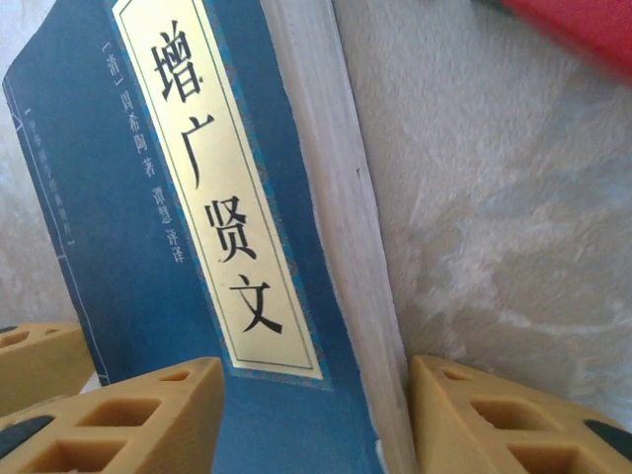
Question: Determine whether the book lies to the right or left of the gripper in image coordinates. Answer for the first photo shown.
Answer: Left

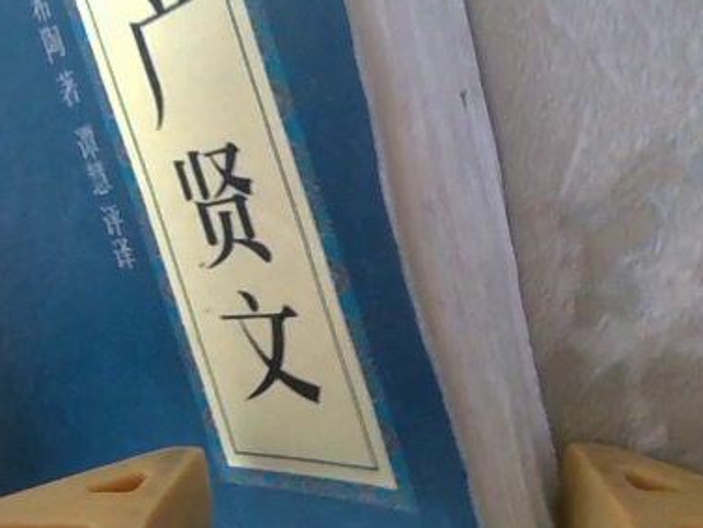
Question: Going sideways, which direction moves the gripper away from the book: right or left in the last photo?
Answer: Right

